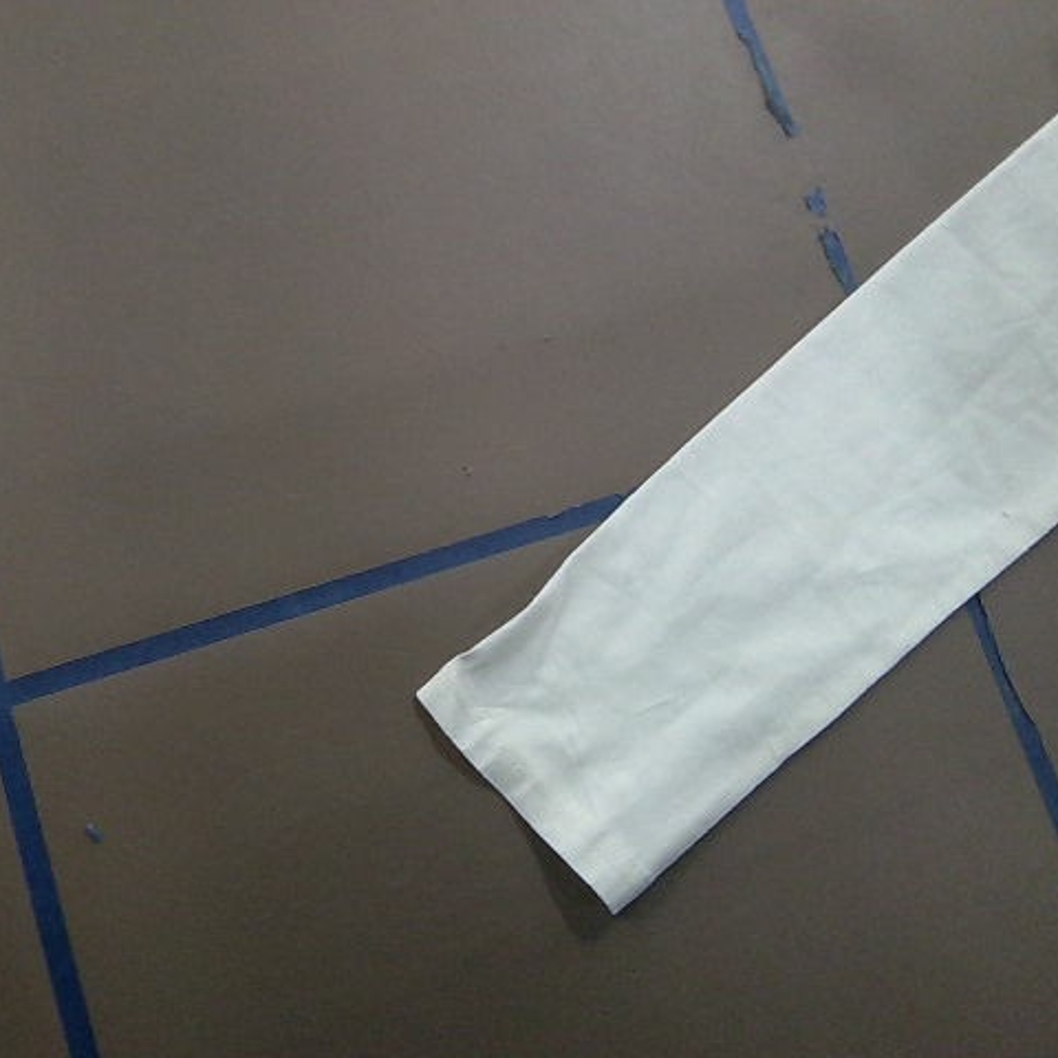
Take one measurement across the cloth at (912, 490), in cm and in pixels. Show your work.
Real size: about 13.1 cm
Endpoints: (782, 359), (994, 574)
Size in the image = sqrt((994 - 782)^2 + (574 - 359)^2) = 302 px
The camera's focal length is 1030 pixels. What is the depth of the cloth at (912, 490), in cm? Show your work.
Distance from the camera = focal length * real size / size in the image = 1030 * 13.1 / 302 = 44.7 cm
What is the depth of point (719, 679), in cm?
42.4
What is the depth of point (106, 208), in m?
0.438
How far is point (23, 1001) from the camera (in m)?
0.377
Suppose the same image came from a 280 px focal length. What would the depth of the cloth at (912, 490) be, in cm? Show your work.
Distance from the camera = focal length * real size / size in the image = 280 * 13.1 / 302 = 12.1 cm
